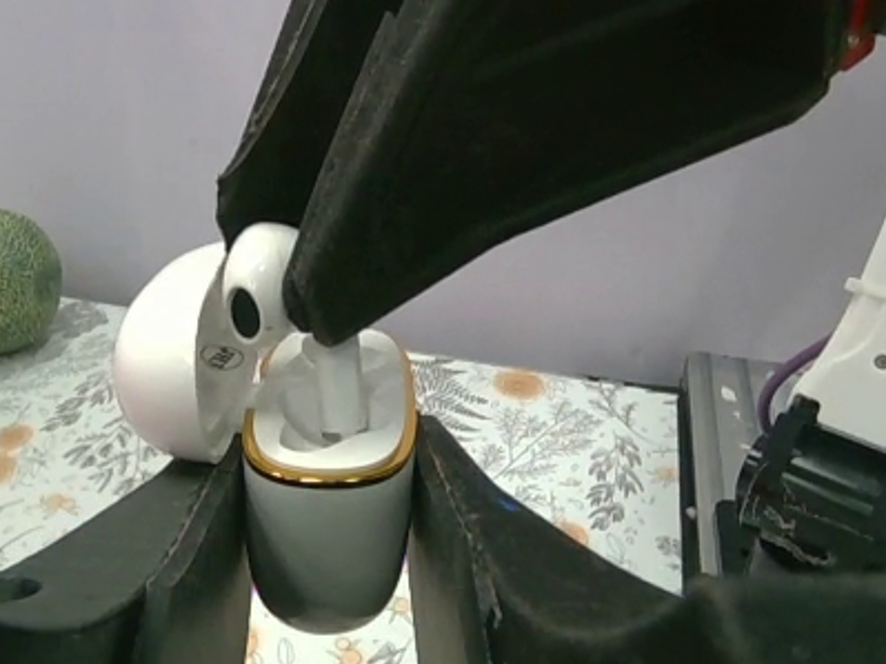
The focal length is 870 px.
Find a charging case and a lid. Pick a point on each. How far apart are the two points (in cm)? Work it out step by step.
Charging case: at (329, 502), depth ≈ 10.4 cm
Lid: at (183, 369), depth ≈ 10.2 cm
Difference across the image ≈ 2.3 cm
Depth difference = 10.4 - 10.2 = 0.2 cm
Distance = √(difference across the image² + depth difference²) = √(2.3² + 0.2²) = 2.3 cm
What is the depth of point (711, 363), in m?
0.73
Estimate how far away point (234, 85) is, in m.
0.73
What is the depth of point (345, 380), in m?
0.12
